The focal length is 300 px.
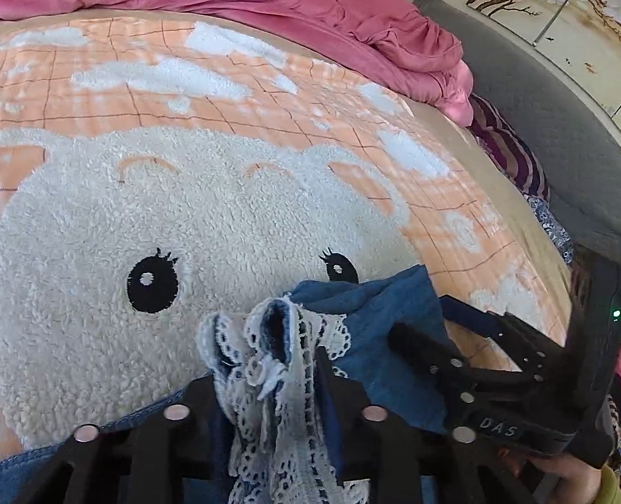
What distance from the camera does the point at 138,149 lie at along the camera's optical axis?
17.1cm

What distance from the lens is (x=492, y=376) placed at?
0.123 m

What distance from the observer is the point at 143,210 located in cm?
14.8

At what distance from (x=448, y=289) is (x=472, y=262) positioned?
8.8cm

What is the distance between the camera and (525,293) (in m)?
0.358

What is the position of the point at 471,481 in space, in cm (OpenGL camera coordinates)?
(3.9, -5.0, -4.7)

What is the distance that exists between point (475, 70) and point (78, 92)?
176.9 cm

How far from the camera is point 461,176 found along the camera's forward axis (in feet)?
1.625

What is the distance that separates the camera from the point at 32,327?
0.084 meters

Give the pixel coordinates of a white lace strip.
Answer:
(283,420)

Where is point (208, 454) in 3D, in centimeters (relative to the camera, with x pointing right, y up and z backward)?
(-2.4, -4.9, -5.9)

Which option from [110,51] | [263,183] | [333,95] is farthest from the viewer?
[333,95]

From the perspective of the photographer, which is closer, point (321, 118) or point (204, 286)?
point (204, 286)

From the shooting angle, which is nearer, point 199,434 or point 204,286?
point 199,434

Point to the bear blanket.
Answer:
(91, 263)

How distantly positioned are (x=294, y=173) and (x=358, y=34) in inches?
24.70

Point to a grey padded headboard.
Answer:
[573,154]

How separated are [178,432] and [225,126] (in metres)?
0.228

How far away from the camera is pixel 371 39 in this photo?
615 millimetres

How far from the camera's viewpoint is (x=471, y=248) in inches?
13.00
